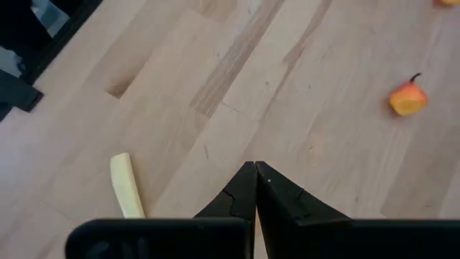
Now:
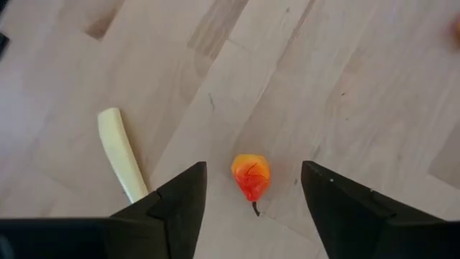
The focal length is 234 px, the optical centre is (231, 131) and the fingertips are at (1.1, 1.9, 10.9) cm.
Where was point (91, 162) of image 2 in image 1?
[99, 198]
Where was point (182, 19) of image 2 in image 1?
[186, 86]
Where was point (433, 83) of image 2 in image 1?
[378, 141]
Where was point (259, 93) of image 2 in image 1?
[244, 146]
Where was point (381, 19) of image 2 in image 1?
[336, 94]
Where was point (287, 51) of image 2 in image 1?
[266, 113]
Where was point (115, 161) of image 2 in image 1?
[121, 197]
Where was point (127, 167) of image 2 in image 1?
[132, 203]
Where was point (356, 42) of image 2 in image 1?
[318, 110]
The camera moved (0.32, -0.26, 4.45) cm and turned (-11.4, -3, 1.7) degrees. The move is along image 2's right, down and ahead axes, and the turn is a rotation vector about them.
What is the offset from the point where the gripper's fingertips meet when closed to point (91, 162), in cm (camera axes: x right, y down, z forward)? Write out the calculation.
Same point in image 1: (99, 198)
Lens distortion: small
Corrected for the turn = (99, 198) rotated by (11.4, 3, -1.7) degrees = (120, 152)
Disparity in x = 120 − 91 = 29 px
Pixels from centre = 120 − 231 = -111 px
Depth = (focal length × move right − pixels from centre × move ahead) / disparity = (234 × 0.32 − (-111) × 4.45) / 29 = (74.88 − (-493.95)) / 29 = 568.83 / 29 = 19.6 cm
Right of the camera = (x − centre x) × depth / focal length = (91 − 231) × 19.6 / 234 = -11.7 cm
Down from the camera = (y − centre y) × depth / focal length = (162 − 131) × 19.6 / 234 = 2.6 cm
Offset = (right, down, depth) − fingertips = (-11.7, 2.6, 19.6) − (1.1, 1.9, 10.9) = (-12.8, 0.7, 8.7) cm
Would closing now pinch that exact spot? no
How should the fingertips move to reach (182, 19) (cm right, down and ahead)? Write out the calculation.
Same point in image 1: (186, 86)
Lens distortion: small
Corrected for the turn = (186, 86) rotated by (11.4, 3, -1.7) degrees = (194, 37)
Disparity in y = 37 − 19 = 18 px
Pixels from centre = 37 − 131 = -94 px
Depth = (focal length × move down − pixels from centre × move ahead) / disparity = (234 × (-0.26) − (-94) × 4.45) / 18 = (-60.84 − (-418.3)) / 18 = 357.46 / 18 = 19.9 cm
Right of the camera = (x − centre x) × depth / focal length = (182 − 231) × 19.9 / 234 = -4.2 cm
Down from the camera = (y − centre y) × depth / focal length = (19 − 131) × 19.9 / 234 = -9.5 cm
Offset = (right, down, depth) − fingertips = (-4.2, -9.5, 19.9) − (1.1, 1.9, 10.9) = (-5.3, -11.4, 9.0) cm
Would closing now pinch that exact spot? no
